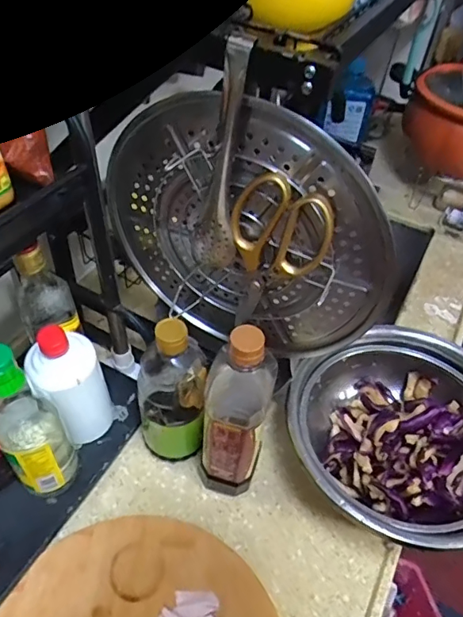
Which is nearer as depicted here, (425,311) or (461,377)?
(461,377)

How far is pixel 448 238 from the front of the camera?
1.02 meters

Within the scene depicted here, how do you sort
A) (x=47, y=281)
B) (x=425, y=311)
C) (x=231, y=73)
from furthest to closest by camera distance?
(x=425, y=311) → (x=47, y=281) → (x=231, y=73)

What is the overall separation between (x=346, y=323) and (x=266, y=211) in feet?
0.51

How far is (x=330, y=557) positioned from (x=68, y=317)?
16.53 inches

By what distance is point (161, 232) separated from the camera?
1.775 feet

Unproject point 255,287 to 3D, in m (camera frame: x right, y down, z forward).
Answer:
(0.025, -0.022, 0.506)

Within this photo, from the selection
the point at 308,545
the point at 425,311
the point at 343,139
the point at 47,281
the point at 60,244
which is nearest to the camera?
the point at 47,281

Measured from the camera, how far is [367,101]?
3.298 ft

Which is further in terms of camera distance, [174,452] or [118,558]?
[174,452]

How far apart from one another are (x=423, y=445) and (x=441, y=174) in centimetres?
65.9

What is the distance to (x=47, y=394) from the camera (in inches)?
20.52

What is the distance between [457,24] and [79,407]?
45.32 inches

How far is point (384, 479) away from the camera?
606 mm

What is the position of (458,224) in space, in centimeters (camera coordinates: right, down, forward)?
(46.7, -17.2, 101.2)

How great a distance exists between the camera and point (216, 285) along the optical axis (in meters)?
0.56

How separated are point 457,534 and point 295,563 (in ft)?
0.61

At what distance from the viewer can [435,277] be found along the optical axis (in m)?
0.95

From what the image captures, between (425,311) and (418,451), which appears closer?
(418,451)

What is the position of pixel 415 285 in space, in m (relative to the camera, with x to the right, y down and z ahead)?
(0.344, -0.044, 0.924)

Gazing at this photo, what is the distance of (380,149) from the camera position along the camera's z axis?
4.446ft

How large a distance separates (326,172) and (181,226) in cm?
17.4

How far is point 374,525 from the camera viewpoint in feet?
1.67
